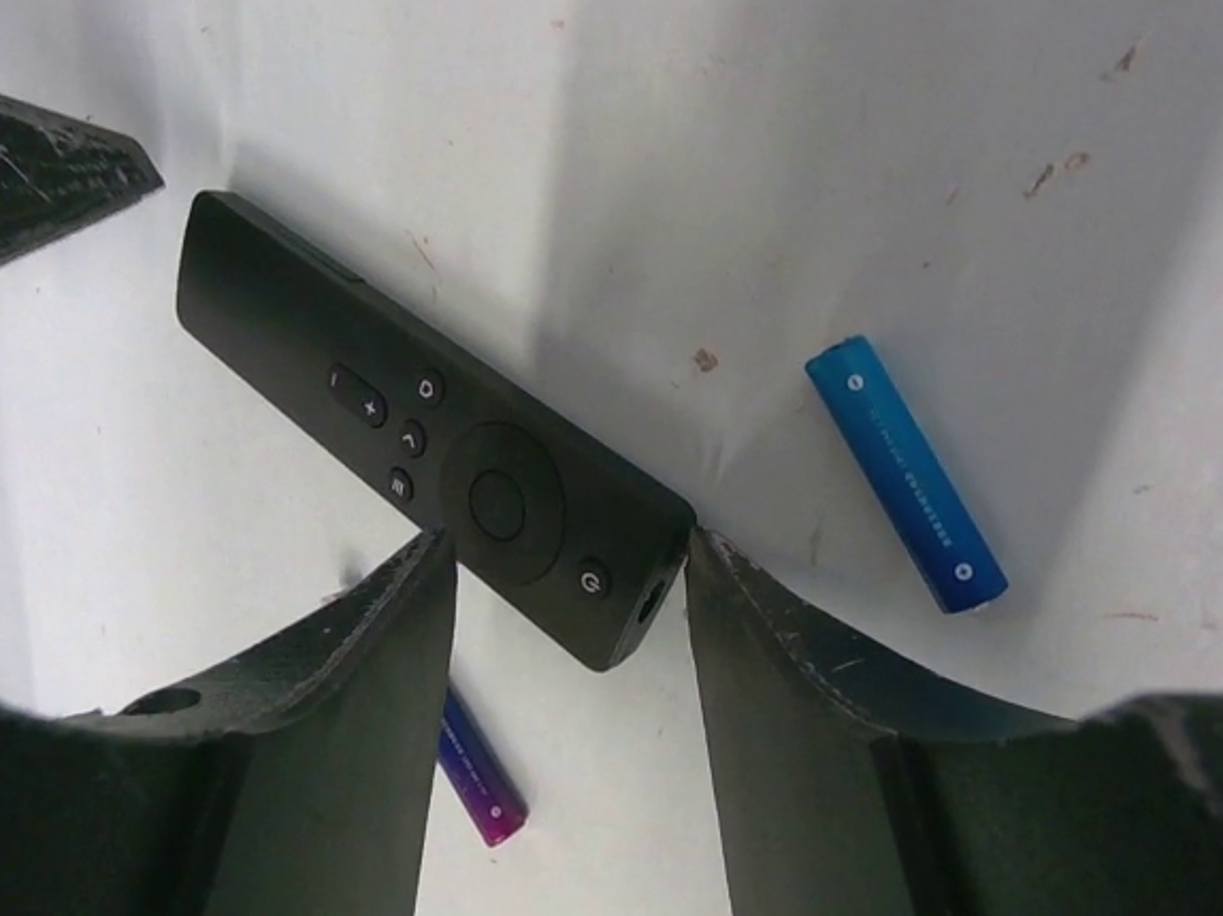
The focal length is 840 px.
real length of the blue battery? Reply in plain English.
The physical length of the blue battery comes to roughly 4.3 centimeters.

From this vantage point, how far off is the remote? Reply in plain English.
The camera sees the remote at a depth of 15.4 centimeters.

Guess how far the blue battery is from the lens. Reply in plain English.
The depth of the blue battery is 12.0 centimeters.

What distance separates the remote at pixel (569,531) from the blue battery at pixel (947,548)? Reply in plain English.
The distance from the remote at pixel (569,531) to the blue battery at pixel (947,548) is 6.5 centimeters.

